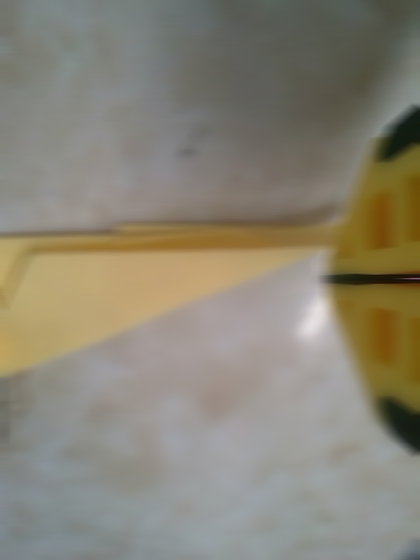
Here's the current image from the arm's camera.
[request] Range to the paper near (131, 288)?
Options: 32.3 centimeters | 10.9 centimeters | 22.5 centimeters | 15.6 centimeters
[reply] 15.6 centimeters
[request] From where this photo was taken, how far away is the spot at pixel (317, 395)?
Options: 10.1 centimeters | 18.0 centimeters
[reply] 18.0 centimeters
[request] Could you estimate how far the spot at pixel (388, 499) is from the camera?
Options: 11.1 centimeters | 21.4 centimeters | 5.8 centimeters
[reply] 21.4 centimeters
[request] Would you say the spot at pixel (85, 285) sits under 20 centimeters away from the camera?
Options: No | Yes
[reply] Yes
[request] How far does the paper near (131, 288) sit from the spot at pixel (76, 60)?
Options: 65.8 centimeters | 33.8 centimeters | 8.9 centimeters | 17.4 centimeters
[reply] 8.9 centimeters
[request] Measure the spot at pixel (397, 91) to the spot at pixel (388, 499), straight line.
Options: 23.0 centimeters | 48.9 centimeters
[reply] 23.0 centimeters
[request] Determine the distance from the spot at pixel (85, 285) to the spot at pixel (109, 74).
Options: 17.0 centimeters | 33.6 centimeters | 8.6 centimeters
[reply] 8.6 centimeters
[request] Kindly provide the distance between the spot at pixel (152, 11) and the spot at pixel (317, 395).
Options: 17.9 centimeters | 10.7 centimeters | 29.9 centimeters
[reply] 17.9 centimeters
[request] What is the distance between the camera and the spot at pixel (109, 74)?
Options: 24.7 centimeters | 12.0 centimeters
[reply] 12.0 centimeters
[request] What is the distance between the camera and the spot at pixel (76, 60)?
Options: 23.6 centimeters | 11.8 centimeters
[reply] 11.8 centimeters
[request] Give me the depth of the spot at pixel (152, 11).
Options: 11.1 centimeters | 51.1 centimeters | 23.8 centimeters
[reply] 11.1 centimeters
